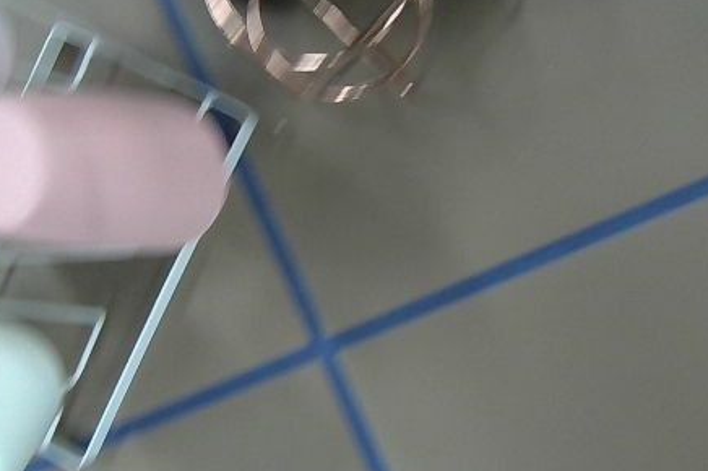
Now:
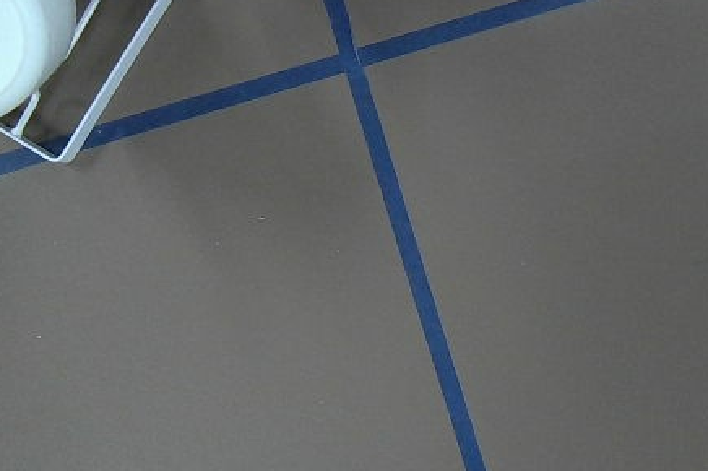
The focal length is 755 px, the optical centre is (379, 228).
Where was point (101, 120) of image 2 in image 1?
[114, 424]
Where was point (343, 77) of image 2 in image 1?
[319, 362]
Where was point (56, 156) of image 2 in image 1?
[79, 460]
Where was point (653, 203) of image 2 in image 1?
[628, 458]
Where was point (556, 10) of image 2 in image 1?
[506, 281]
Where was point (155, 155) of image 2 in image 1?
[162, 449]
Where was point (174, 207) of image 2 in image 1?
out of view
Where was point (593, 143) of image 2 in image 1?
[559, 404]
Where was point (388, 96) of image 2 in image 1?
[360, 377]
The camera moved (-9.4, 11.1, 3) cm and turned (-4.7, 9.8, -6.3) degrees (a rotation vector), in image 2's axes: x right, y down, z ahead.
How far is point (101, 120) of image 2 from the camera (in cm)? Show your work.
Same point in image 1: (114, 424)
Lens distortion: small
Without the rotation = (114, 424) rotated by (4.7, -9.8, 6.3) degrees = (-54, 333)
Disparity in y = 333 - 120 = 213 px
Pixels from centre = 333 - 228 = 105 px
Depth = (focal length × move down - pixels from centre × move ahead) / disparity = (755 × 11.1 - 105 × 3) / 213 = (8380.5 - 315) / 213 = 8065.5 / 213 = 37.9 cm
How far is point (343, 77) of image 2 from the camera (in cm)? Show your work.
Same point in image 1: (319, 362)
Lens distortion: small
Without the rotation = (319, 362) rotated by (4.7, -9.8, 6.3) degrees = (176, 287)
Disparity in y = 287 - 77 = 210 px
Pixels from centre = 287 - 228 = 59 px
Depth = (focal length × move down - pixels from centre × move ahead) / disparity = (755 × 11.1 - 59 × 3) / 210 = (8380.5 - 177) / 210 = 8203.5 / 210 = 39.1 cm
